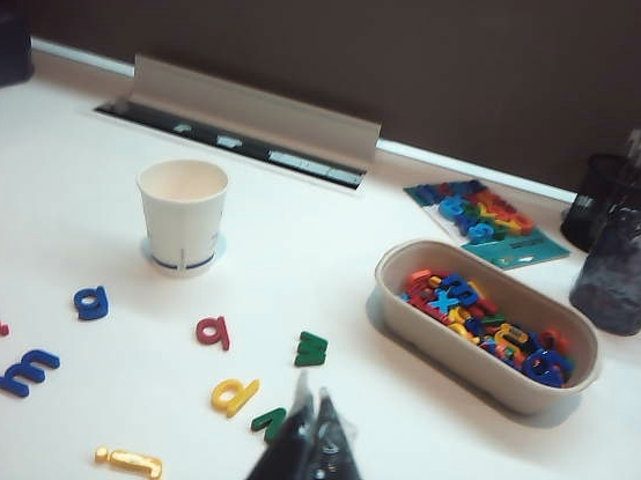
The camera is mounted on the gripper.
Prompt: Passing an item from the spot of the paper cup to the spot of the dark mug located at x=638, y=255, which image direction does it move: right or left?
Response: right

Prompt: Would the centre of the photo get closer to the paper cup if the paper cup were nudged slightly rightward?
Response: yes

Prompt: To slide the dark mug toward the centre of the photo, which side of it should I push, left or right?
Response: right

